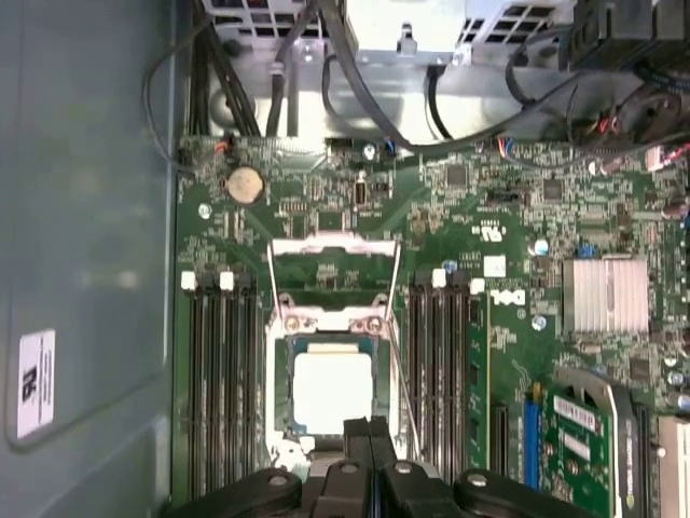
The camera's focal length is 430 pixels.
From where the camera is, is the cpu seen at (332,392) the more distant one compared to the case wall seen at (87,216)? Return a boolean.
true

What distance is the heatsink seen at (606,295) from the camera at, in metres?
0.242 m or so.

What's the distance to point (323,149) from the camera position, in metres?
Its depth is about 0.250 m.

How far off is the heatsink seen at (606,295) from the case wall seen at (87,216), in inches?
I get 10.3 in.

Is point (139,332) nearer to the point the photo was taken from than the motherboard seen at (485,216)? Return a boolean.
true

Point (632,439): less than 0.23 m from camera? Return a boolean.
true

